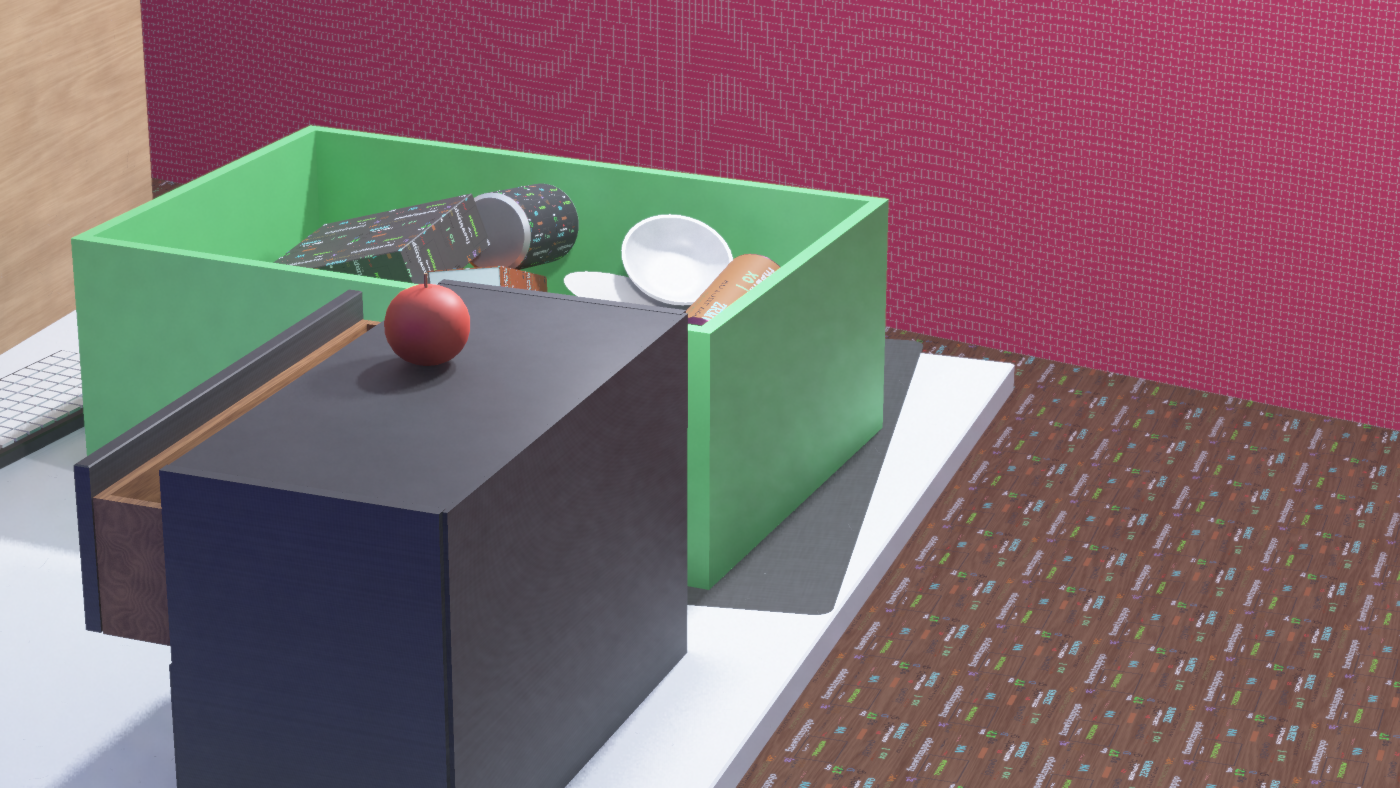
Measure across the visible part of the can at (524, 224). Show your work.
Real size: about 7.7 cm
Edges: (524, 186), (524, 268)
Apparent size = 268 - 186 = 82 px
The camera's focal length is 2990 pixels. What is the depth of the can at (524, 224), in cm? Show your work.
Distance = focal length * real size / apparent size = 2990 * 7.7 / 82 = 280.8 cm
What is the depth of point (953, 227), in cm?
539.8
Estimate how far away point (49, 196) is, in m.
3.000
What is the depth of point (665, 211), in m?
2.773
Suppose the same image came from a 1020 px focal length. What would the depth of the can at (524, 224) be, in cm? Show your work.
Distance = focal length * real size / apparent size = 1020 * 7.7 / 82 = 95.8 cm
